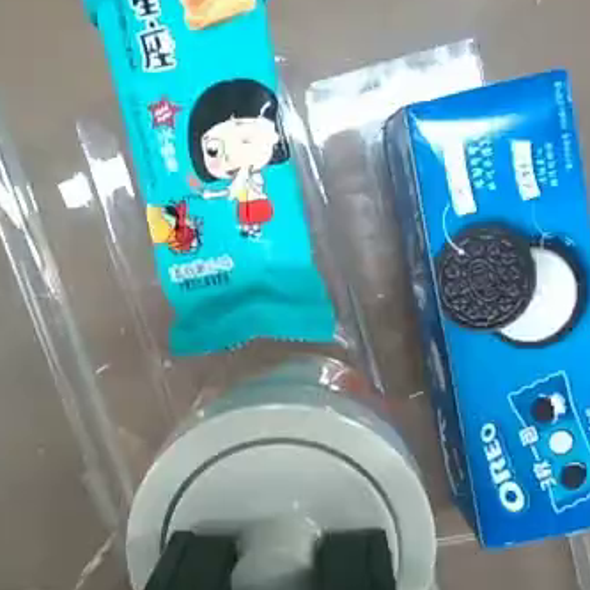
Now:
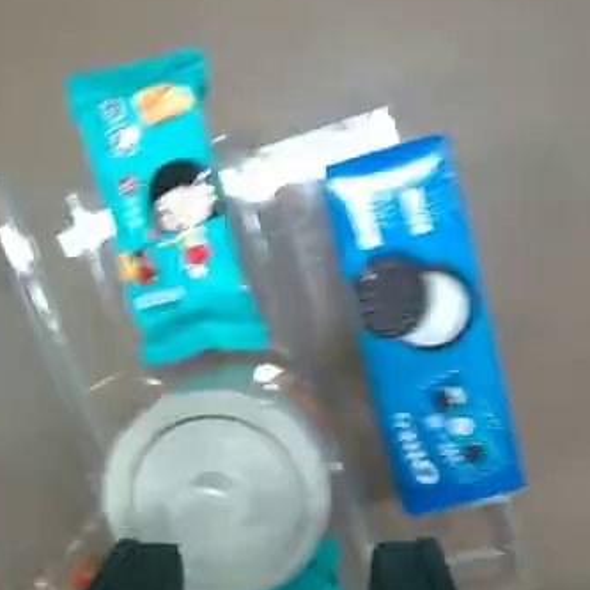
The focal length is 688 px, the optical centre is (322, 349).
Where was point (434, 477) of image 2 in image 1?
[520, 503]
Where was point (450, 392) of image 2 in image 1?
[549, 400]
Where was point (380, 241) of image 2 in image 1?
[473, 207]
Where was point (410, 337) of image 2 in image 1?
[506, 330]
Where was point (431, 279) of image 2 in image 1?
[535, 256]
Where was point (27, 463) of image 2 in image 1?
[15, 455]
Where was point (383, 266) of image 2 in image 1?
[478, 238]
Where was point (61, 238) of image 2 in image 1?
[62, 180]
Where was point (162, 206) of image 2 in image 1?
[209, 143]
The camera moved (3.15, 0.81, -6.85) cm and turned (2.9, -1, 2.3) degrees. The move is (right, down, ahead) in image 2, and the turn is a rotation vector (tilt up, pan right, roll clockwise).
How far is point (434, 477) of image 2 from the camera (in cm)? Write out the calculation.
In image 1: (520, 503)
Lens distortion: small
With the camera's turn undone = (520, 503) rotated by (-2.9, 1, -2.3) degrees = (542, 532)
Parallax in x = 542 - 434 = 108 px
Pixels from centre = 542 - 322 = 220 px
Depth = (focal length × move right - pixels from centre × move ahead) / parallax = (688 × 3.15 - 220 × (-6.85)) / 108 = (2167.2 - (-1507)) / 108 = 3674.2 / 108 = 34.0 cm
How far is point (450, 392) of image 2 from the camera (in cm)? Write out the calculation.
In image 1: (549, 400)
Lens distortion: small
With the camera's turn undone = (549, 400) rotated by (-2.9, 1, -2.3) degrees = (566, 426)
Parallax in x = 566 - 450 = 116 px
Pixels from centre = 566 - 322 = 244 px
Depth = (focal length × move right - pixels from centre × move ahead) / parallax = (688 × 3.15 - 244 × (-6.85)) / 116 = (2167.2 - (-1671.4)) / 116 = 3838.6 / 116 = 33.1 cm
